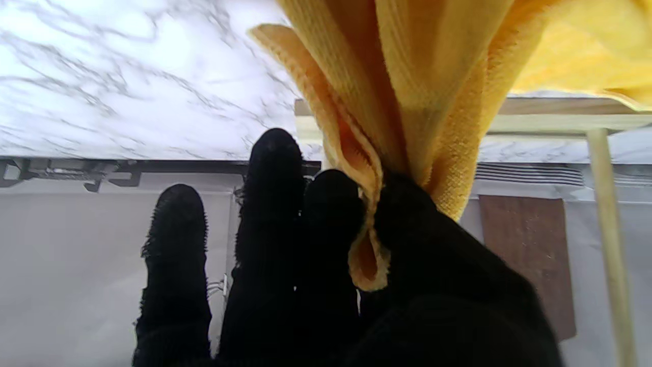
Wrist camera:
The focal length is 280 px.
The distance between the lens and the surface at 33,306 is 364mm.
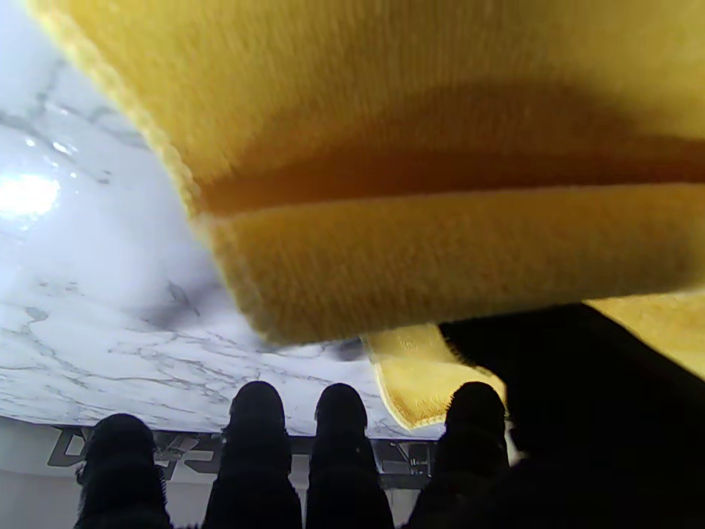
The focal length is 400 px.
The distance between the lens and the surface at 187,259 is 115mm.
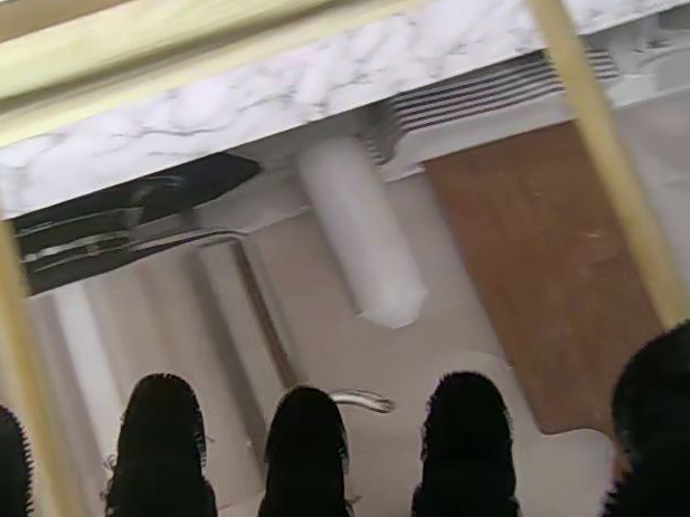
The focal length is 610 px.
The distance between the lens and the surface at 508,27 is 454mm.
